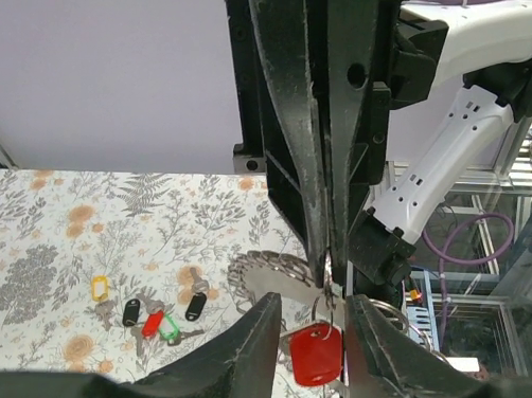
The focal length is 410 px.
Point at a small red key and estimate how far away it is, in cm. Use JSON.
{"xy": [149, 330], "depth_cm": 58.1}
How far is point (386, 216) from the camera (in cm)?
50.9
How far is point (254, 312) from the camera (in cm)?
11.9
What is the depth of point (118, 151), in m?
0.840
